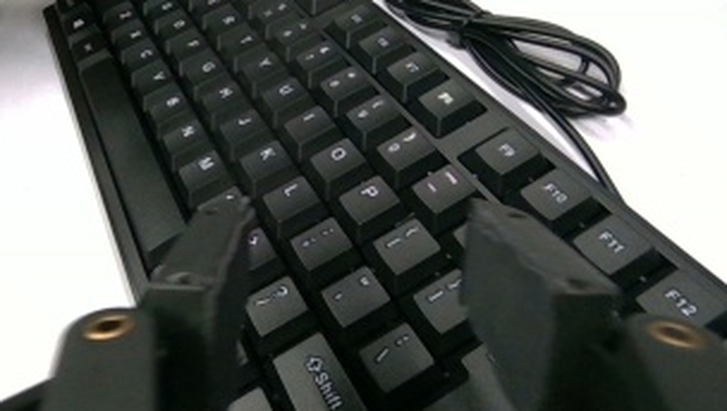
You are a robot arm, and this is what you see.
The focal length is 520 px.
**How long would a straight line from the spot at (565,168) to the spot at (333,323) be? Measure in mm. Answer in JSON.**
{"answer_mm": 78}

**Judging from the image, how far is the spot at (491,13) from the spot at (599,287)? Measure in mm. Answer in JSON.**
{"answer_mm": 165}

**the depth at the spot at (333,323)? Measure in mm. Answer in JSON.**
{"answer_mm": 134}

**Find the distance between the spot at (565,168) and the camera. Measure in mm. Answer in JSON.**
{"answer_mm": 152}

